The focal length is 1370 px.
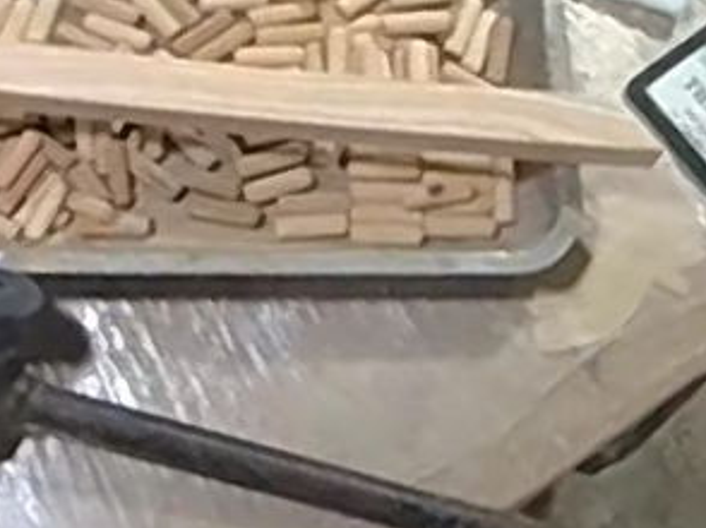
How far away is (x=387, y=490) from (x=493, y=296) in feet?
0.403

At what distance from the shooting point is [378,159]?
75.9 cm

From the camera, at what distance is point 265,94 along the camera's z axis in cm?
70.7

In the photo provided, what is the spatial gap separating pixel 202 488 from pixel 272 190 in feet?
0.538

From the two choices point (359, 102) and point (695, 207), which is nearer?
point (359, 102)

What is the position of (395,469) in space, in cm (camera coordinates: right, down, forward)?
(2.2, 10.7, 72.8)

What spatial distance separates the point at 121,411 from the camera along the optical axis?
0.697m

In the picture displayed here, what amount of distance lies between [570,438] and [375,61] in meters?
0.234

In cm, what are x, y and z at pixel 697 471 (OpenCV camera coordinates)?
(38.0, 22.8, 155.2)

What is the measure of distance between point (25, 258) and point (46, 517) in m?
0.133

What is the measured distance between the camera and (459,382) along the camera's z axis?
743 mm

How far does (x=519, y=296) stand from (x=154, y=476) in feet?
0.719

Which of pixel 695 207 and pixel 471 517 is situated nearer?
pixel 471 517

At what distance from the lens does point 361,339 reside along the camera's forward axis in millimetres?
740

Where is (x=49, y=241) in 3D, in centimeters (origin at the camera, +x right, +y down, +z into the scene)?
(-16.3, -1.2, 72.6)

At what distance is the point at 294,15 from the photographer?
777 millimetres

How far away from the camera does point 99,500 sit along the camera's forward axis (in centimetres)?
70.8

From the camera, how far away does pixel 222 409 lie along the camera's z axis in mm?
726

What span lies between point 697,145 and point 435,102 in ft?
0.576

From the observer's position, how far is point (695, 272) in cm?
77.1
